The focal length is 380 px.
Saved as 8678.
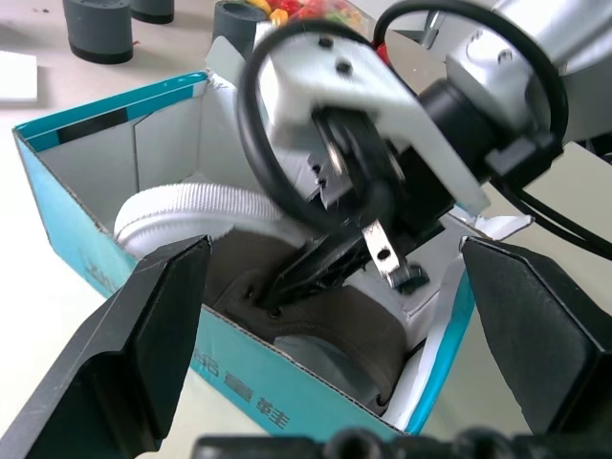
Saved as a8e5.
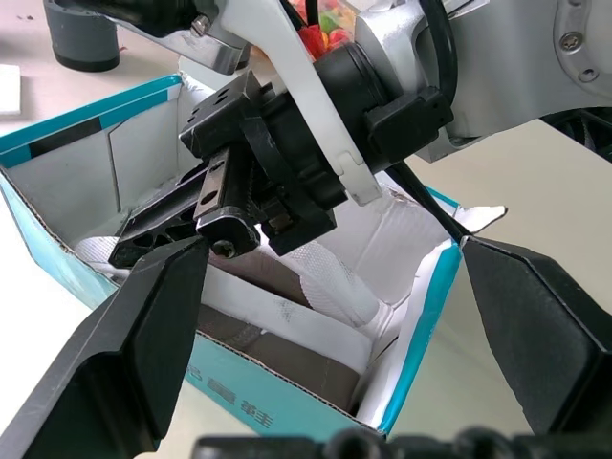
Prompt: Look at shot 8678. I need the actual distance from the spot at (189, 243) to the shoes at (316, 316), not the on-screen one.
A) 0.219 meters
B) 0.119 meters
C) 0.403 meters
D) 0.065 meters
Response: B) 0.119 meters

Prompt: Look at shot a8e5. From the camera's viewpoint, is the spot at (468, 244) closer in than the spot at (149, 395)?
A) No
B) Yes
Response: A) No

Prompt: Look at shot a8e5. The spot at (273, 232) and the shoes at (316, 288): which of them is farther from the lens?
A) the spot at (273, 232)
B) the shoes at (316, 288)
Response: B) the shoes at (316, 288)

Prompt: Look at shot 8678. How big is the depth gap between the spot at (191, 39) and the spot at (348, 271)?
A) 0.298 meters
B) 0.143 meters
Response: A) 0.298 meters

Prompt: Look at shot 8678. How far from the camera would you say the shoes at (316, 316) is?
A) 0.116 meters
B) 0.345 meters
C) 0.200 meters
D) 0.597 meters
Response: C) 0.200 meters

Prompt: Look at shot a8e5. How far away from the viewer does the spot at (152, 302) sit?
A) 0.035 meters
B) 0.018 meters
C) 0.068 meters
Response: C) 0.068 meters

